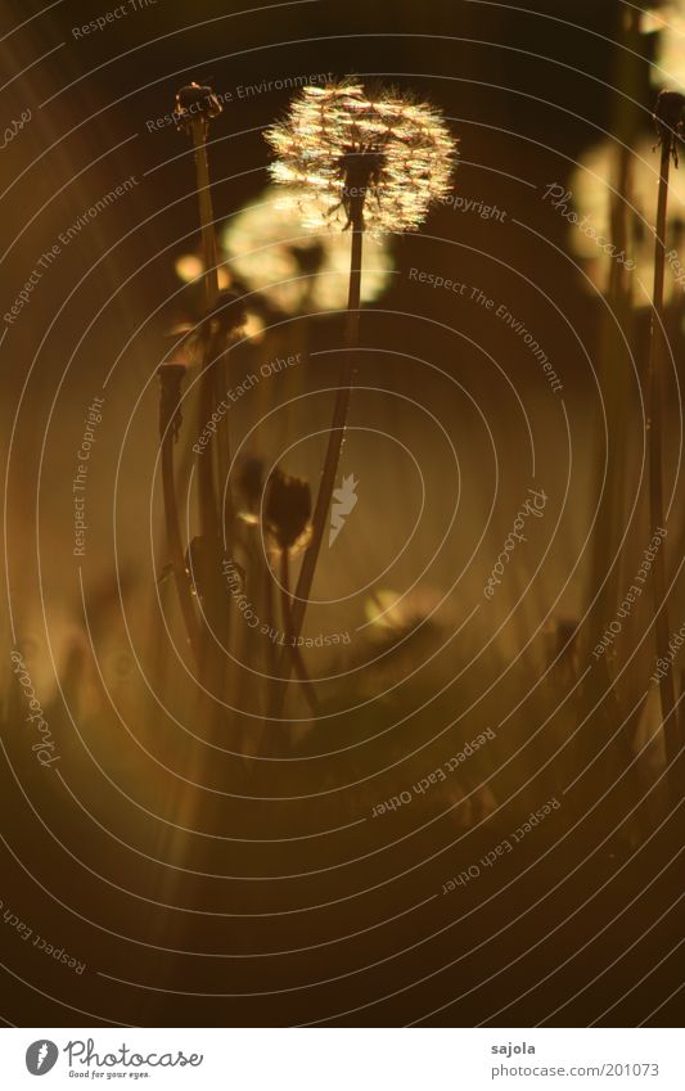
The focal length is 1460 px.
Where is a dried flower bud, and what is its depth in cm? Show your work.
Pixel: (287, 509)
Endpoints: (280, 470), (289, 548)
Size in the image = √((289 - 280)² + (548 - 470)²) = 79 px
True size ≈ 2.0 cm
Depth = focal length × true size / size in the image = 1460 × 2.0 / 79 = 37.0 cm
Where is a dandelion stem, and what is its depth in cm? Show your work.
Pixel: (657, 458)
Endpoints: (662, 139), (672, 787)
Size in the image = √((672 - 662)² + (787 - 139)²) = 648 px
True size ≈ 16.7 cm
Depth = focal length × true size / size in the image = 1460 × 16.7 / 648 = 37.6 cm
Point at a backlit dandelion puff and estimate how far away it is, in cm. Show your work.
Pixel: (354, 193)
Endpoints: (276, 717), (369, 95)
Size in the image = √((369 - 276)² + (717 - 95)²) = 629 px
True size ≈ 16.0 cm
Depth = focal length × true size / size in the image = 1460 × 16.0 / 629 = 37.1 cm
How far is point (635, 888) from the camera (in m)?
0.373
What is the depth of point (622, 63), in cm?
37.4
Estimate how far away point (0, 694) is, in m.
0.372
